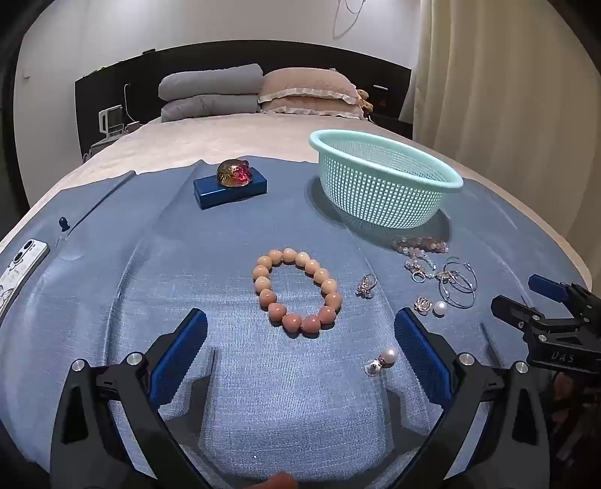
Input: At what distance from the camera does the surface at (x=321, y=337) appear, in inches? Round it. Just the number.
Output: 6
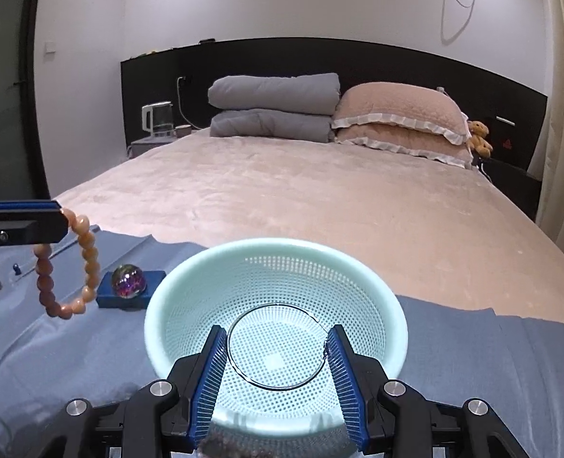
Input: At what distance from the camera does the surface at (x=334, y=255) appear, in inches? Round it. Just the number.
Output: 11
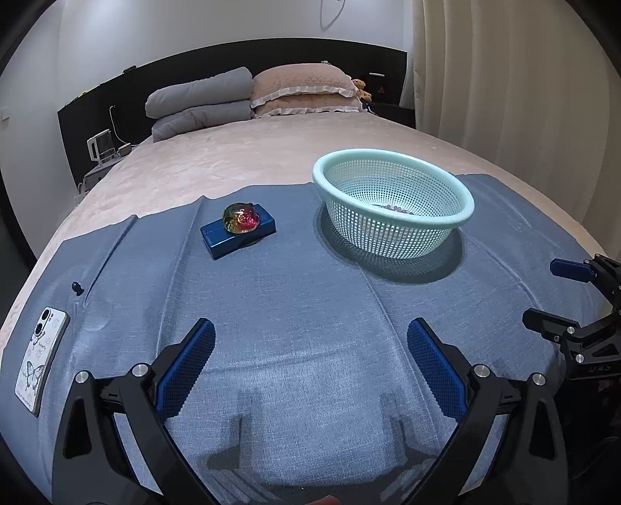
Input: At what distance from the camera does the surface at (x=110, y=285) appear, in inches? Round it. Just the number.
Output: 9
